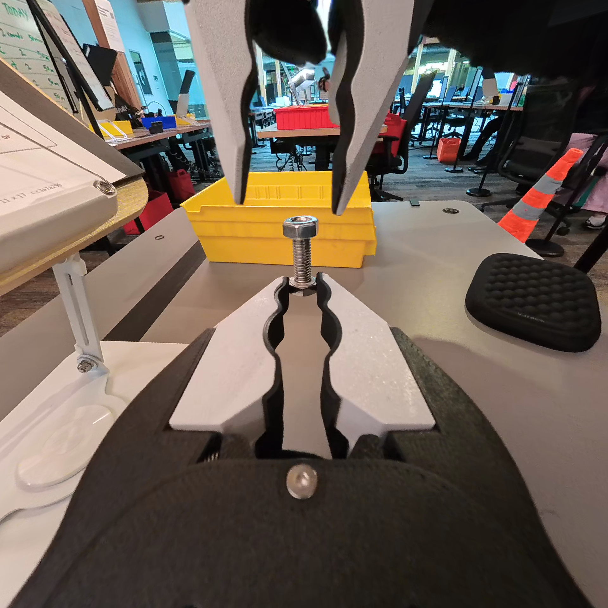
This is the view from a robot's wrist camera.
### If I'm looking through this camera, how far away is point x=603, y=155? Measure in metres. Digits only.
1.852

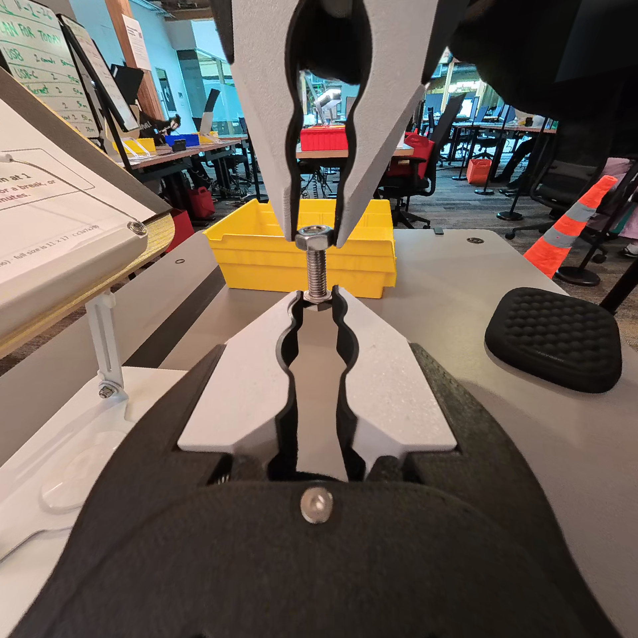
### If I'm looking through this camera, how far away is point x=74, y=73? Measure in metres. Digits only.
0.878

